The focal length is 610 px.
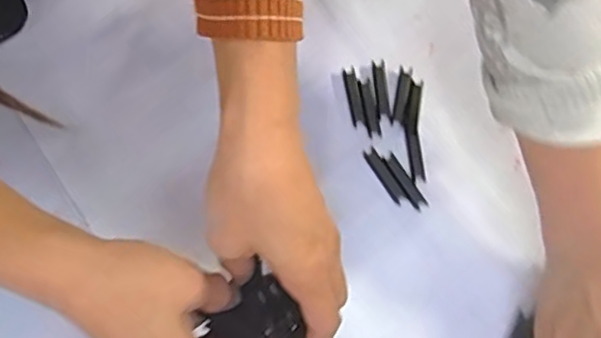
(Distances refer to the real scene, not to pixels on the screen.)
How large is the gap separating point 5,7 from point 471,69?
345 millimetres

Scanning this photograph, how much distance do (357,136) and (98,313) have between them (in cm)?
24.1

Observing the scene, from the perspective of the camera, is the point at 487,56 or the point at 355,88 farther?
the point at 355,88

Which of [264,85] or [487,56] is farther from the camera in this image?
[487,56]

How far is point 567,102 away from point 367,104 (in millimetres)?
164

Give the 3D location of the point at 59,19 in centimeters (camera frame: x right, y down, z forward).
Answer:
(-19.2, -12.0, 47.1)

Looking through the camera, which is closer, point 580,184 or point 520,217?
point 580,184

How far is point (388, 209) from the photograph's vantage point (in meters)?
0.454

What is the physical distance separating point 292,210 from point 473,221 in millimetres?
204

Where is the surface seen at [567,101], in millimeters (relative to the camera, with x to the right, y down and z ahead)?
(143, -37, 329)

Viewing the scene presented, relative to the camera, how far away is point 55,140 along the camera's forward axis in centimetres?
45.6

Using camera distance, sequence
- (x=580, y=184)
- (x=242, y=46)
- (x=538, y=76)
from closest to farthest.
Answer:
(x=242, y=46) → (x=538, y=76) → (x=580, y=184)

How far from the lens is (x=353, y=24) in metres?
0.475

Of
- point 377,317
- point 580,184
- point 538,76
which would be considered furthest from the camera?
point 377,317

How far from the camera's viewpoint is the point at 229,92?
28.5cm

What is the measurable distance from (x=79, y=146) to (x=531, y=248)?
34.2 cm

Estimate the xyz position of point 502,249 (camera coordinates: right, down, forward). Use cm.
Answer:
(14.6, 5.7, 45.3)

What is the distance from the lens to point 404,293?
444mm

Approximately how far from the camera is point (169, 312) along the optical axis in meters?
0.297

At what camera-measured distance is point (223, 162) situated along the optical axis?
29.3cm

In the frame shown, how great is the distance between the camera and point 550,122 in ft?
1.118

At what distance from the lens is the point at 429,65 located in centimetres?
47.4

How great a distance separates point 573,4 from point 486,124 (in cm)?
17.5
